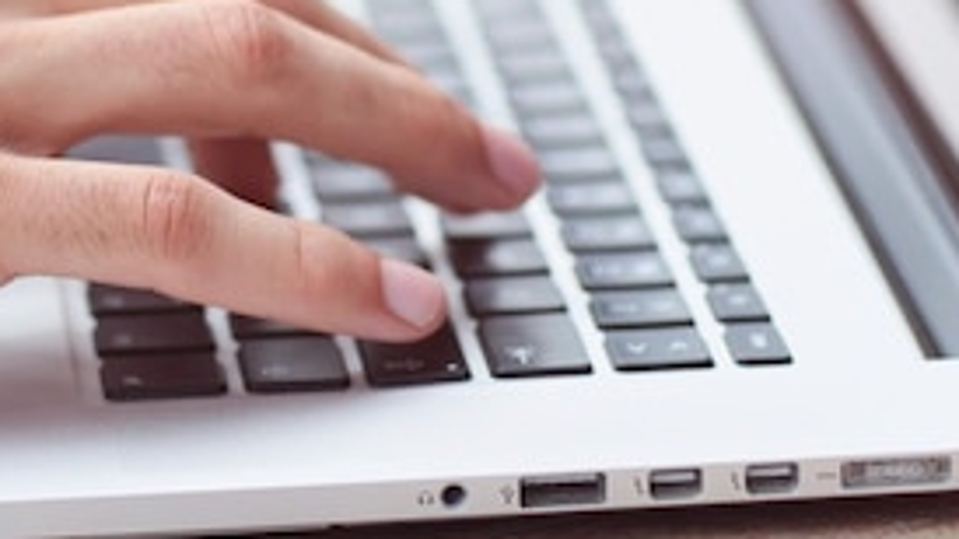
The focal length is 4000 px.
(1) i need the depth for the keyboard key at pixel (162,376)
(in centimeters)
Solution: Close to 67.4 centimeters.
